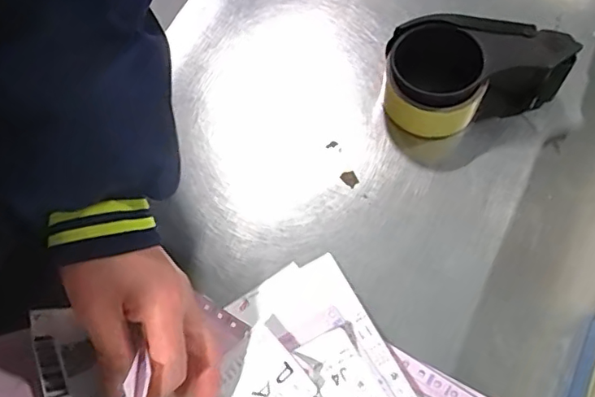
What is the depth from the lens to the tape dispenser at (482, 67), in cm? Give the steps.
Edges: (385, 49), (576, 59)
True size across the view ≈ 16.9 cm
Apparent size = √((576 - 385)² + (59 - 49)²) = 191 px
Focal length ≈ 530 px
Depth = focal length · true size / apparent size = 530 · 16.9 / 191 = 46.9 cm
